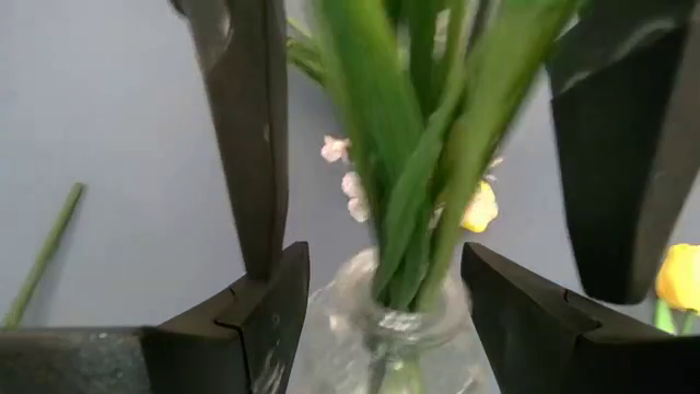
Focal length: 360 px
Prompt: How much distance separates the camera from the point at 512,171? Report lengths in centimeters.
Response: around 28.0 cm

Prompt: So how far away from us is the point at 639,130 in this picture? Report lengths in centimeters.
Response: around 6.9 cm

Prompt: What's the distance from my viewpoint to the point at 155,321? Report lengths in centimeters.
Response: around 20.2 cm

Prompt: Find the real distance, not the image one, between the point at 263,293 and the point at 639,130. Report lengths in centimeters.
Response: around 8.1 cm

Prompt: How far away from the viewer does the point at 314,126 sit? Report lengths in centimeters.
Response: around 27.3 cm

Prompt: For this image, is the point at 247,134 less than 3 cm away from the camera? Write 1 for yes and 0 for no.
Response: 0

